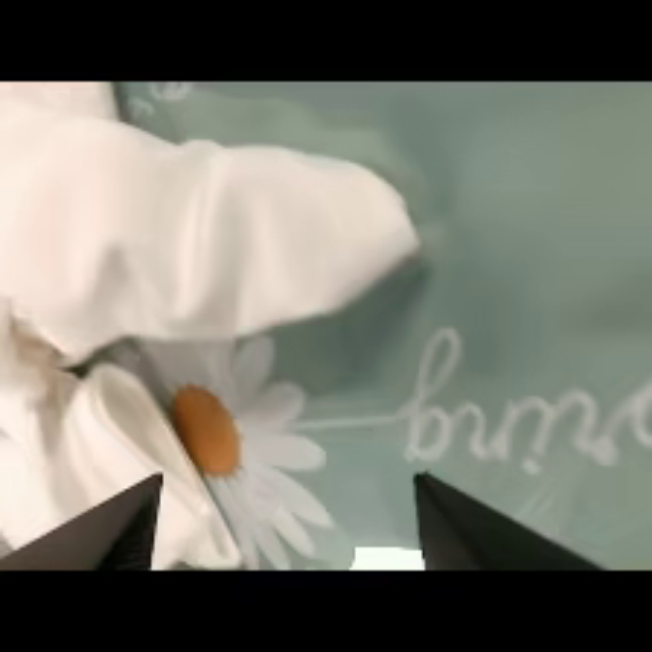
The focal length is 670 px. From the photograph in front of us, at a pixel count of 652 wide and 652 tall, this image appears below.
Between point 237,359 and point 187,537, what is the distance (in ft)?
0.290

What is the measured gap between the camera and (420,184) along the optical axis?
18.0 centimetres

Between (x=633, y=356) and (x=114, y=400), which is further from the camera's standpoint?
(x=114, y=400)

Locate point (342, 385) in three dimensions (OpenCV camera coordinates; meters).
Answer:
(0.020, 0.008, 0.222)

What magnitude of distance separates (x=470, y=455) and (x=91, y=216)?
0.428 feet

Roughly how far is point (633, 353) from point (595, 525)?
5.0cm

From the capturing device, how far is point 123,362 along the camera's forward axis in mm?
304

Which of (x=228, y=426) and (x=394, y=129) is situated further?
(x=228, y=426)

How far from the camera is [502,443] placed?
0.622 feet

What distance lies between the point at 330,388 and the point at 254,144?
84 millimetres

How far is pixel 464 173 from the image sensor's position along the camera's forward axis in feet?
0.562

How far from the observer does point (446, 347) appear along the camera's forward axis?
19.1cm

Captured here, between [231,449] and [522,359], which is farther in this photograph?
[231,449]

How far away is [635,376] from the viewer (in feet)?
0.523

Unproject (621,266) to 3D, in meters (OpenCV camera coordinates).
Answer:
(0.078, -0.022, 0.154)

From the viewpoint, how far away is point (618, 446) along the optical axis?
0.550ft

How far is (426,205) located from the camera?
0.594 feet

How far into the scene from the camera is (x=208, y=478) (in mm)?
291

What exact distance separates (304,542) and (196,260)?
0.434 feet

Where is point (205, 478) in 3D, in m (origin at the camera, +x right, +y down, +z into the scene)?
(-0.034, 0.051, 0.293)

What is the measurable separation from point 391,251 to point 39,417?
182mm
